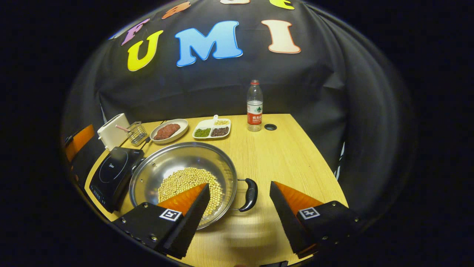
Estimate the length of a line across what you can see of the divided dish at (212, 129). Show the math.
Real size ≈ 17.0 cm
Edges: (194, 128), (231, 126)
Size in pixels = √((231 - 194)² + (128 - 126)²) = 37 px
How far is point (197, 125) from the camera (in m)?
0.545
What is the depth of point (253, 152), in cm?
37.2
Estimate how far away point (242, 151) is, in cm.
38.1
